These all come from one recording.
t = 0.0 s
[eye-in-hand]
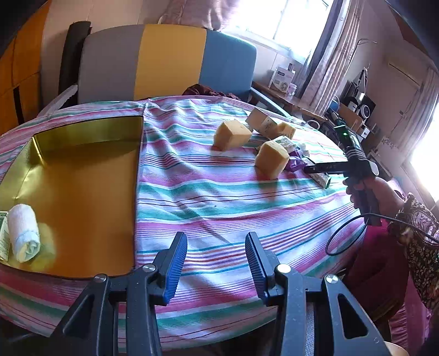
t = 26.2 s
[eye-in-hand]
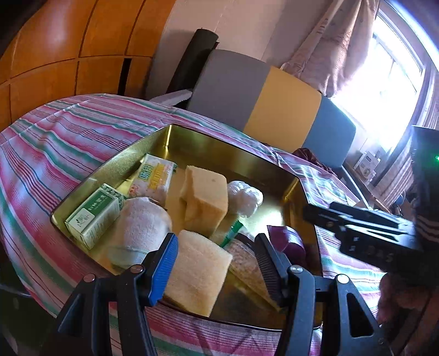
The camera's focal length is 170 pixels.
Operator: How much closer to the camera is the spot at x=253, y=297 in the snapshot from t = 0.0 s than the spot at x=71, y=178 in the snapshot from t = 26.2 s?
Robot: 2.5 centimeters.
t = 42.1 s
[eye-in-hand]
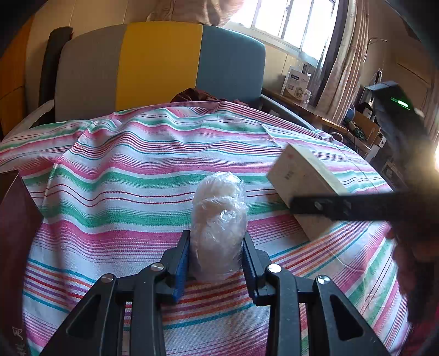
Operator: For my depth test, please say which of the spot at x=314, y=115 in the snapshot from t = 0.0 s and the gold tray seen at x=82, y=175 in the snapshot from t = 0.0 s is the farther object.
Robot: The spot at x=314, y=115 in the snapshot from t = 0.0 s.
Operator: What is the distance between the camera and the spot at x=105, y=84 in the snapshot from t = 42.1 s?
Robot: Roughly 53.5 centimeters.
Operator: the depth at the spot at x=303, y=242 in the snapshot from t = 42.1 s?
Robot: Roughly 14.6 centimeters.
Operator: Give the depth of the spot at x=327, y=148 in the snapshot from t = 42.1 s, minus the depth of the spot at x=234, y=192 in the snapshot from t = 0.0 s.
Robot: 13.7 centimeters.
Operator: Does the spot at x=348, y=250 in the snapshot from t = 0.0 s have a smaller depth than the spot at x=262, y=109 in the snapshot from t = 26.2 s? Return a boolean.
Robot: True
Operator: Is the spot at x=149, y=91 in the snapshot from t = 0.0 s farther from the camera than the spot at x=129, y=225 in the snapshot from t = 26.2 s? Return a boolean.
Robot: True
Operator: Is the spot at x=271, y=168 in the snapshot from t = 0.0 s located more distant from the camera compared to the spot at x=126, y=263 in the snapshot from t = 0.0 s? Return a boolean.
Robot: True
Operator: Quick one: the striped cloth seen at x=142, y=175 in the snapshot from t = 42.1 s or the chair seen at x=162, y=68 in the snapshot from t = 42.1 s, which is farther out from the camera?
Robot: The chair.
